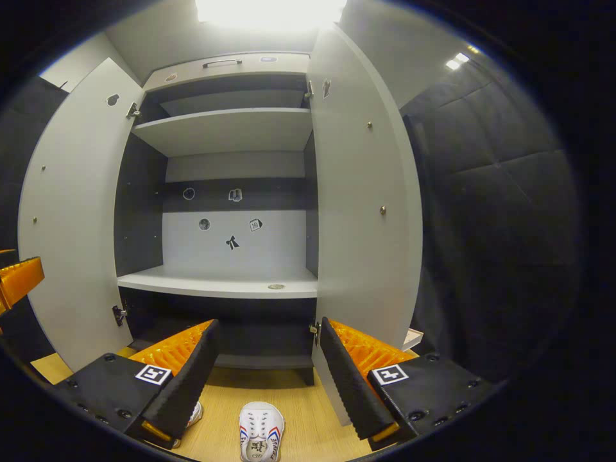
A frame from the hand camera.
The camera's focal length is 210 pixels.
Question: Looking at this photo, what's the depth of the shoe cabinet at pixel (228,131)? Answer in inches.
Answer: Maybe 18.9 in.

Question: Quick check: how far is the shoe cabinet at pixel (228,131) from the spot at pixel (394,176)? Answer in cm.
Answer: Approximately 50.1 cm.

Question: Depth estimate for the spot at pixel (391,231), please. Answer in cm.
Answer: That's 17.2 cm.

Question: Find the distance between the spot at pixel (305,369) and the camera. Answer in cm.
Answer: About 38.8 cm.

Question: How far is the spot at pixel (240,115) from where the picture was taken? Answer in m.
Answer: The depth is 0.407 m.

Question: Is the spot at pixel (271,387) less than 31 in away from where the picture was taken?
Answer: Yes

